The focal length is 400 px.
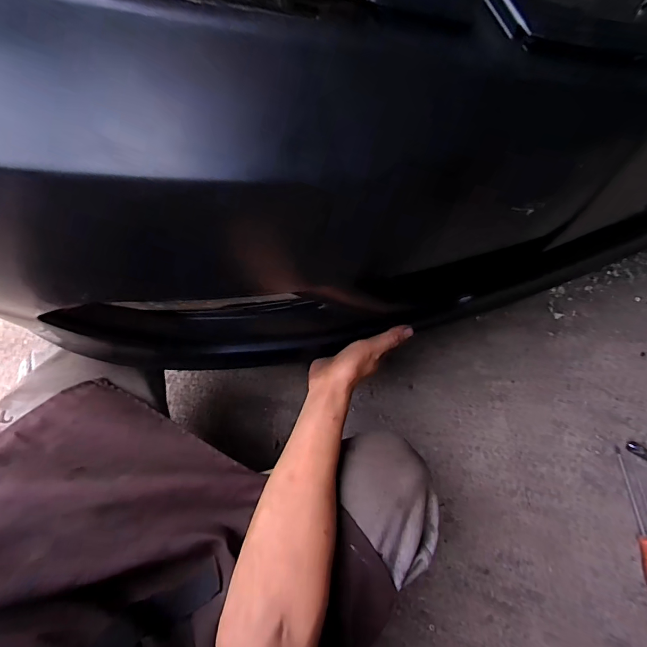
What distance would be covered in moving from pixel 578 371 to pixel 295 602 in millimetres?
721

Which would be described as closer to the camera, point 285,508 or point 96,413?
point 285,508

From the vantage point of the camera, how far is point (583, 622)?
588 millimetres

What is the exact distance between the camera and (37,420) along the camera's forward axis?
0.462m

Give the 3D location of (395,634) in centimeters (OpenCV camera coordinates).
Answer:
(11.3, 48.7, 60.3)

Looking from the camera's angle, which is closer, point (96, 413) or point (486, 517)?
point (96, 413)

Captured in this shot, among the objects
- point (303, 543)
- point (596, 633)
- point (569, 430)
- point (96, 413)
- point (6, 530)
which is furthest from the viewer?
point (569, 430)

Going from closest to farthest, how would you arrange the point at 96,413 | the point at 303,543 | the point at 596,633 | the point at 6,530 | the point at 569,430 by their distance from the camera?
1. the point at 303,543
2. the point at 6,530
3. the point at 96,413
4. the point at 596,633
5. the point at 569,430

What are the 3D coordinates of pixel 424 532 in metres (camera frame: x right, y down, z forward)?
(0.117, 0.242, 0.449)

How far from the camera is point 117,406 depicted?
500 mm

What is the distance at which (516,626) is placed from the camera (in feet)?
1.958

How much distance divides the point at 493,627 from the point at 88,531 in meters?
0.606

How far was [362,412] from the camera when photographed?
2.531 feet

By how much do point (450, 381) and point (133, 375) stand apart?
0.568m

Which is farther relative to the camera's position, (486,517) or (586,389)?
(586,389)

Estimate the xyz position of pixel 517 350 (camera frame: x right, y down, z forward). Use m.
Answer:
(0.398, 0.059, 0.805)

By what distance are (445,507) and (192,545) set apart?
471 millimetres

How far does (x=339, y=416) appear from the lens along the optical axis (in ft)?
1.473

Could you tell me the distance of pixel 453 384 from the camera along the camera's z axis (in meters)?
0.790

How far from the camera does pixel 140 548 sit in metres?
0.387

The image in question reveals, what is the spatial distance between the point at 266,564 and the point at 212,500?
0.117 metres

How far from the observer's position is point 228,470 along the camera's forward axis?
0.464 metres

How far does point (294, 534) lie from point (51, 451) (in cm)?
28.4
